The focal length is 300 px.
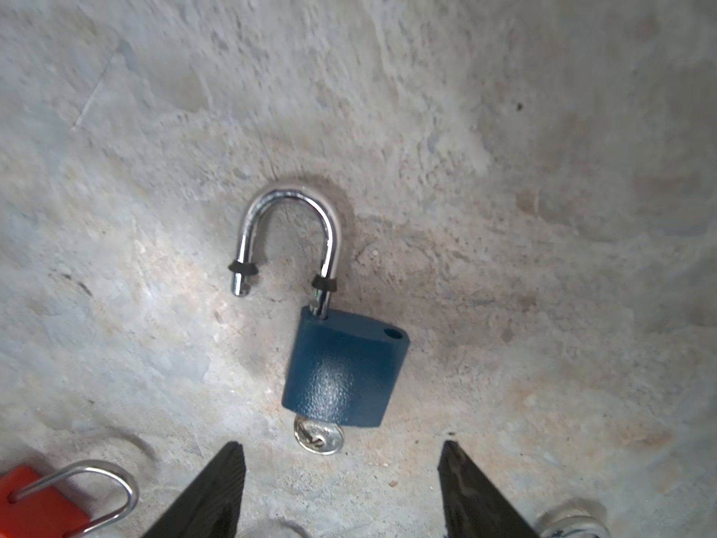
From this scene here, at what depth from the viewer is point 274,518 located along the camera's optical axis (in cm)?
13.3

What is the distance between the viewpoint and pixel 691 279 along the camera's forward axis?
0.123m

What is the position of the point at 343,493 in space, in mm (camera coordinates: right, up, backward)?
(-7, -97, -134)

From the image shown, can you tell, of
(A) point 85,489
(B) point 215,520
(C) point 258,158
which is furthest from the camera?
(A) point 85,489

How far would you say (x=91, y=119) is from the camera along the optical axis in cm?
7.9

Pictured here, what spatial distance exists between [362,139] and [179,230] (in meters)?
0.062

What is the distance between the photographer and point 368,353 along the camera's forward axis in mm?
96

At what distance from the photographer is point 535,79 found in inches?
3.73

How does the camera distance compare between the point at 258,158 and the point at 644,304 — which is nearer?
the point at 258,158

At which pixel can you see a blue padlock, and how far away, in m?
(341,372), 0.096 m

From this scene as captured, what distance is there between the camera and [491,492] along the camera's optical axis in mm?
72

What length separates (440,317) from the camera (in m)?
0.113

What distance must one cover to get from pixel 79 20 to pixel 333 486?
0.562 ft

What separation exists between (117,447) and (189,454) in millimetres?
28

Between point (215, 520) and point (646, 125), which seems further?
point (646, 125)

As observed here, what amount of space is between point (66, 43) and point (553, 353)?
0.181 m

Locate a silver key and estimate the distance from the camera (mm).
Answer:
[318,438], 121 mm

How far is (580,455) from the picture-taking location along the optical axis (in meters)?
0.146

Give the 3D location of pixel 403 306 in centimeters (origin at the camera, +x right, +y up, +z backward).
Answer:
(1.6, -1.3, -11.0)
